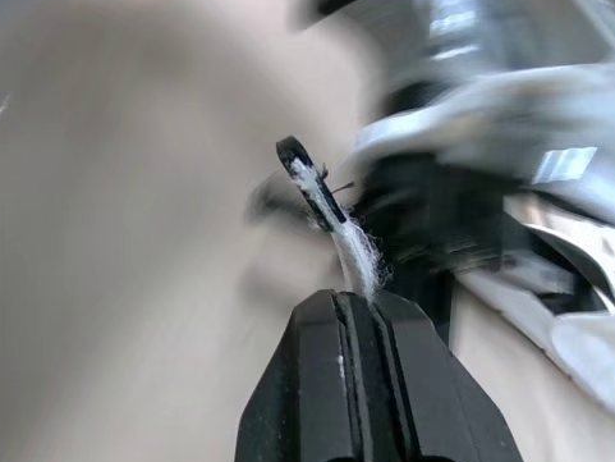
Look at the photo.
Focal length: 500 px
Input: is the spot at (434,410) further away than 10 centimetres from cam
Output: No.
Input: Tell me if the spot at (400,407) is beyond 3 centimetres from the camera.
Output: Yes.
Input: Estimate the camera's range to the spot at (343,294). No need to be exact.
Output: Its depth is about 8 centimetres.
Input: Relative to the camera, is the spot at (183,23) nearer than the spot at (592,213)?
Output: No.
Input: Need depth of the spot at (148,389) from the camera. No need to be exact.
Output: Around 15 centimetres.
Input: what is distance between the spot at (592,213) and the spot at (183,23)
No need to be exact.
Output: It's about 23 centimetres.
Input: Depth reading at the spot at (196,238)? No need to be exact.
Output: Approximately 19 centimetres.
